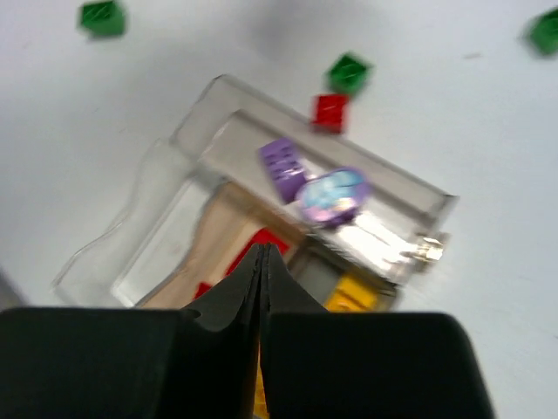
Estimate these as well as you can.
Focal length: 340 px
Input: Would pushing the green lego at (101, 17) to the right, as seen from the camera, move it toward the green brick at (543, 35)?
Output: Yes
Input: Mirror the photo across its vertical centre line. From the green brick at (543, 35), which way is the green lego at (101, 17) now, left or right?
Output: Right
